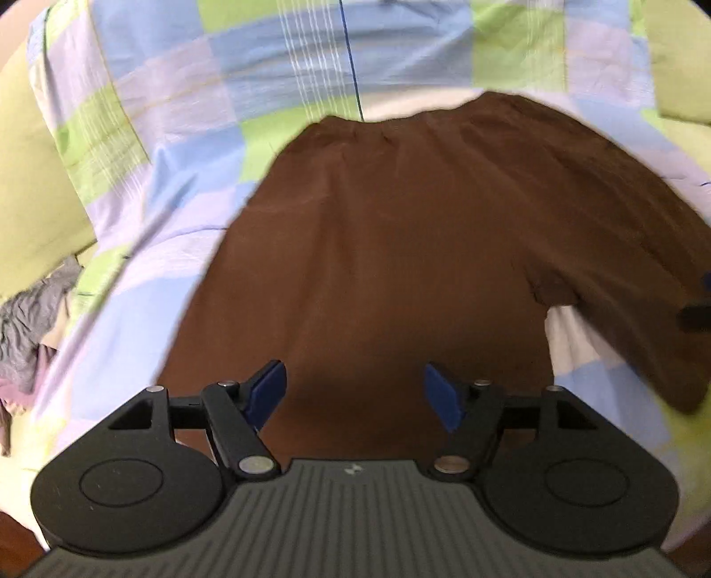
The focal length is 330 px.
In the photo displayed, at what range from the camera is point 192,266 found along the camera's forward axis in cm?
28.5

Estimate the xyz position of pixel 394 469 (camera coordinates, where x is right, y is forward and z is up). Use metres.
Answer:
(0.008, 0.061, -0.036)

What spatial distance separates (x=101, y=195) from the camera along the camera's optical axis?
1.399ft

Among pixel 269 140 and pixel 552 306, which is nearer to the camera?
pixel 552 306

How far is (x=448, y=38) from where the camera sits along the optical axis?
370 millimetres

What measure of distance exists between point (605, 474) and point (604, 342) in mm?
158

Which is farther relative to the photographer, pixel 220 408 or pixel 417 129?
pixel 417 129

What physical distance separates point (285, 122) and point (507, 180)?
32.1 centimetres

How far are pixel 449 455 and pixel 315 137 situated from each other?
1.337 feet

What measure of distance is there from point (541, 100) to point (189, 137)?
53.4 cm

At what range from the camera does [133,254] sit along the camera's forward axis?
319 millimetres

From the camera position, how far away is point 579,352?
0.17m

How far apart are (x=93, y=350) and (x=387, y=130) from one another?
413mm

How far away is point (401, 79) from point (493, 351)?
0.43m

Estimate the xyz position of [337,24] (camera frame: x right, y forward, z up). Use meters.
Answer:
(-0.028, 0.345, 0.368)

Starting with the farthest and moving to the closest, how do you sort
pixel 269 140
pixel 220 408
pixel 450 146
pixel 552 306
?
1. pixel 269 140
2. pixel 450 146
3. pixel 552 306
4. pixel 220 408

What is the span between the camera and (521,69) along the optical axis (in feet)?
1.29

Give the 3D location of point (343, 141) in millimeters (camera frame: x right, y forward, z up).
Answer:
(-17, 367, 181)

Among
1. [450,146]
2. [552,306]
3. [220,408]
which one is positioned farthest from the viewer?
[450,146]

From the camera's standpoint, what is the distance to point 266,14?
12.46 inches

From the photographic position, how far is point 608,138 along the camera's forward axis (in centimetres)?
31.2

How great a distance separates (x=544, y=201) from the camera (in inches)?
9.51
